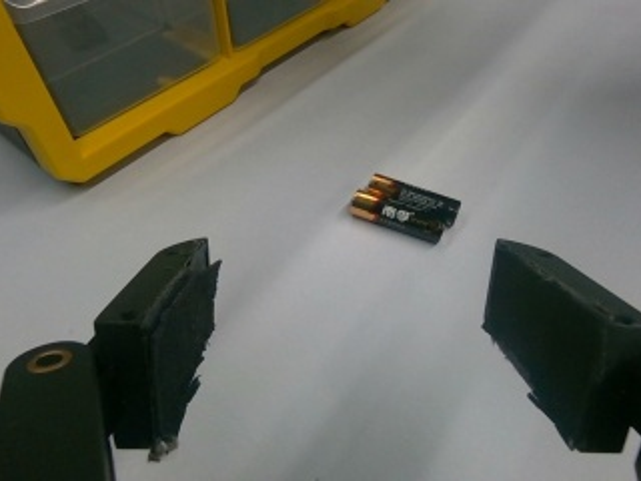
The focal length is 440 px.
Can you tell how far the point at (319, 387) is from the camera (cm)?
18
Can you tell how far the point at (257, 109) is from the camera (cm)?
30
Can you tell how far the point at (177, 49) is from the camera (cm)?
26
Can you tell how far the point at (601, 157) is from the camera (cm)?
27
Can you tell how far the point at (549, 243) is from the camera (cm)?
23
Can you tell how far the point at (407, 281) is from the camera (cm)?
22
